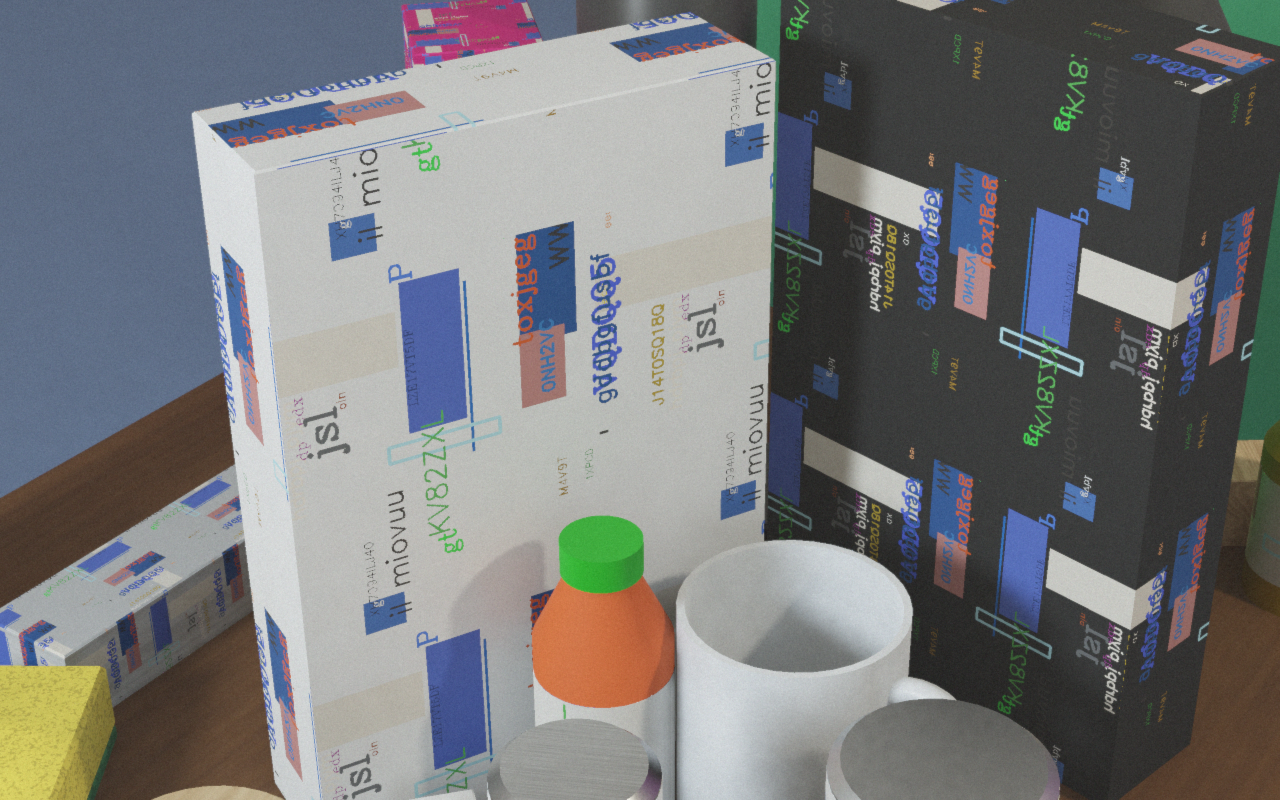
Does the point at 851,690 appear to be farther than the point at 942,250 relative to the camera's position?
No

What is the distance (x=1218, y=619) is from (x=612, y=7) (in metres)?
0.391

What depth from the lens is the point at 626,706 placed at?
29.03 inches

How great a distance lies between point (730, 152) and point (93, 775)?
0.350m

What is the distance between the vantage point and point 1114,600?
0.764 meters

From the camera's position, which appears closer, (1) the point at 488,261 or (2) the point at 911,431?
(1) the point at 488,261

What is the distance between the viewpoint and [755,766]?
733 mm

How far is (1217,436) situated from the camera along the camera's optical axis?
75.6cm

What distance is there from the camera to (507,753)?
0.632 meters

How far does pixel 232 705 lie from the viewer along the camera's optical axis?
2.849 feet

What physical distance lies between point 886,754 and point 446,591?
0.578ft

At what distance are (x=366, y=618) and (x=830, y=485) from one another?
0.218 metres

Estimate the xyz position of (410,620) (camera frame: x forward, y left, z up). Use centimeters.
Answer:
(74.8, 8.3, -7.9)

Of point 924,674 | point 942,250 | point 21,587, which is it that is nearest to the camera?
point 942,250

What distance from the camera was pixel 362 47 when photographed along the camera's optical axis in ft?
12.560

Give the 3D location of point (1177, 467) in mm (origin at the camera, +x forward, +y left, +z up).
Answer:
(742, -192, -24)

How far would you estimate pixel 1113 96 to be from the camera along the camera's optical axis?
2.246 feet
